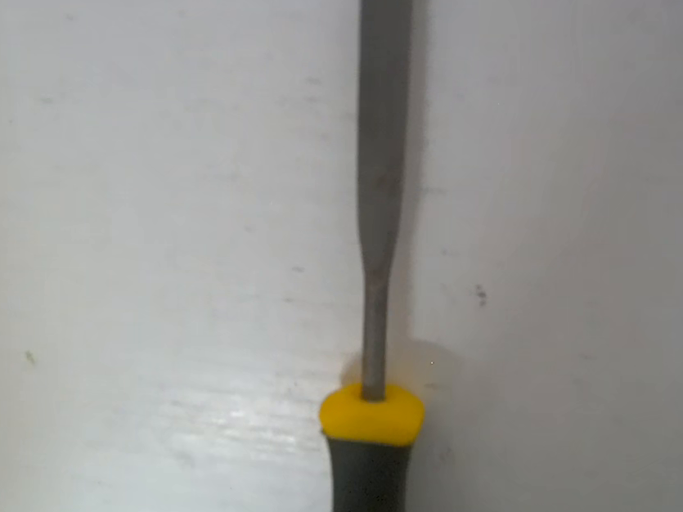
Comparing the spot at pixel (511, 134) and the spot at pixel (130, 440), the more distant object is the spot at pixel (130, 440).
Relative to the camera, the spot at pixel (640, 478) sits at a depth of 8.7 cm.
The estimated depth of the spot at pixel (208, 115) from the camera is 9.0 cm.
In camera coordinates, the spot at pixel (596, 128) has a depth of 7.8 cm.
